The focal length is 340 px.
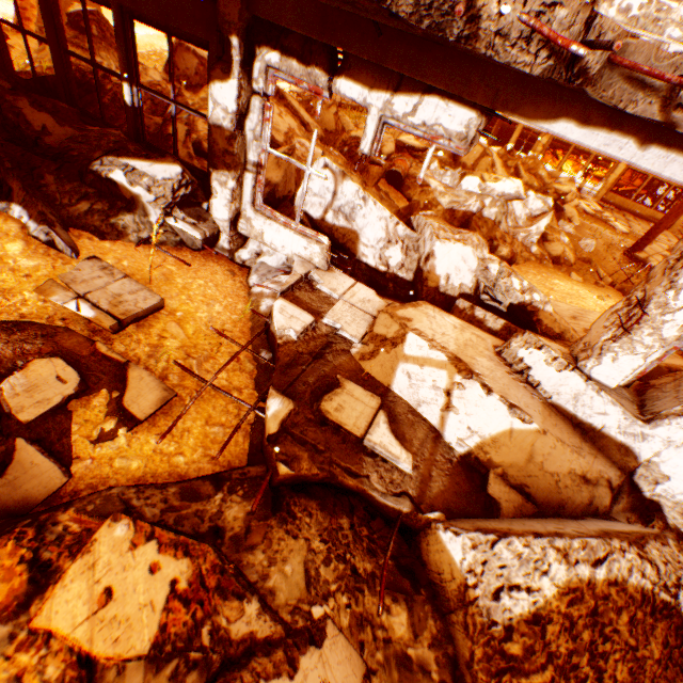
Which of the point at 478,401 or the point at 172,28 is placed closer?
the point at 478,401

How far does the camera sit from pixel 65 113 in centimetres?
512

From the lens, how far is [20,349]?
298cm

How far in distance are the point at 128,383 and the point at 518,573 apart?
11.4 ft

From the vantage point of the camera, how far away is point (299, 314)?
3938mm

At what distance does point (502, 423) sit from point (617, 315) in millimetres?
1664

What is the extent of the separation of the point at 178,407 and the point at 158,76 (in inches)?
365

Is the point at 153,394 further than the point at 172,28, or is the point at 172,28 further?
the point at 172,28

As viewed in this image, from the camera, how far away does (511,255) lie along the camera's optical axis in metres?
9.23

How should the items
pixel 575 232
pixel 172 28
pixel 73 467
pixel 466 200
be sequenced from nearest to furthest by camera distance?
pixel 73 467
pixel 172 28
pixel 466 200
pixel 575 232

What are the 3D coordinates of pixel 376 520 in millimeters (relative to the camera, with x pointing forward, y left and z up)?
(3059, -311, -1601)

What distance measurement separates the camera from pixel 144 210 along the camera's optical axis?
458 centimetres

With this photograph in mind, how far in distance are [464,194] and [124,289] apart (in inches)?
367

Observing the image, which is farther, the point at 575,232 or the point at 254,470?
the point at 575,232

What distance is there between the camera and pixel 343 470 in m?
2.82

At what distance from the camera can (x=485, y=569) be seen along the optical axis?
227cm

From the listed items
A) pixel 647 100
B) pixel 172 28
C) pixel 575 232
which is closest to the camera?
pixel 647 100

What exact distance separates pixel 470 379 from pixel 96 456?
3507 millimetres

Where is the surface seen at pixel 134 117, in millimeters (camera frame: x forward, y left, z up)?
(4836, 2924, 3166)

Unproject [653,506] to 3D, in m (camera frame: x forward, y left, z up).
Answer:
(3.35, -3.06, -1.62)

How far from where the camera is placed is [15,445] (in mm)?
2598

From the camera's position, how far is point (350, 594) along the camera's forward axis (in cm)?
237

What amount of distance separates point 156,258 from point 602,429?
18.0ft
